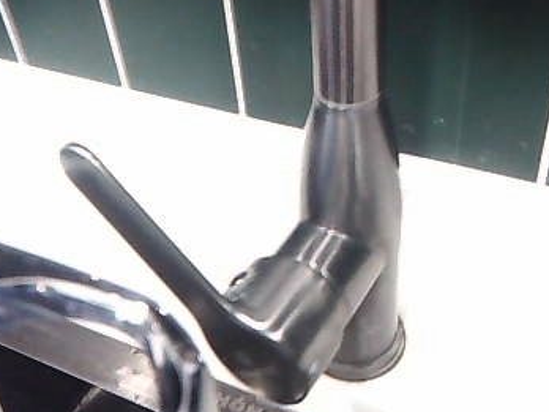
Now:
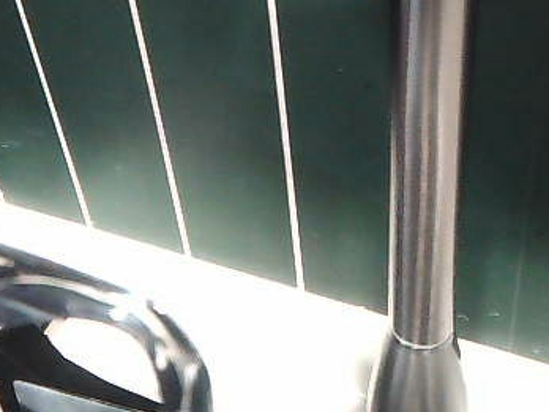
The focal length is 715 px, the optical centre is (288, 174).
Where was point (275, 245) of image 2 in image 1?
[213, 64]
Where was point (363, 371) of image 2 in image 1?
hidden
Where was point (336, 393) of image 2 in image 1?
[281, 224]
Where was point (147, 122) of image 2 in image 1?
out of view
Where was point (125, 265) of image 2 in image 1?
[61, 102]
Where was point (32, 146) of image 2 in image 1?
out of view
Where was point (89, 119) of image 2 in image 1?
out of view
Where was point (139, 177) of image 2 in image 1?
out of view
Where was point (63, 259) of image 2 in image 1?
out of view
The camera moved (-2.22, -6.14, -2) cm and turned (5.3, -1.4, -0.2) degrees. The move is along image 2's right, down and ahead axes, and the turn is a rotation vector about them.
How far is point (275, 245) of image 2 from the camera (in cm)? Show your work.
Match in image 1: (213, 64)
Lens distortion: small
Corrected for the turn = (213, 64) rotated by (-5.3, 1.4, 0.2) degrees = (232, 131)
Shift in y = 131 - 245 = -114 px
Pixels from centre = 131 - 174 = -43 px
Depth = (focal length × move down - pixels from centre × move ahead) / shift = (715 × (-6.14) - (-43) × (-2)) / (-114) = (-4390.1 - 86) / (-114) = -4476.1 / (-114) = 39.3 cm
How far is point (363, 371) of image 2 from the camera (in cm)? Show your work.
Match in image 1: hidden, so can't triangulate
Depth by eye ≈ 39.9 cm
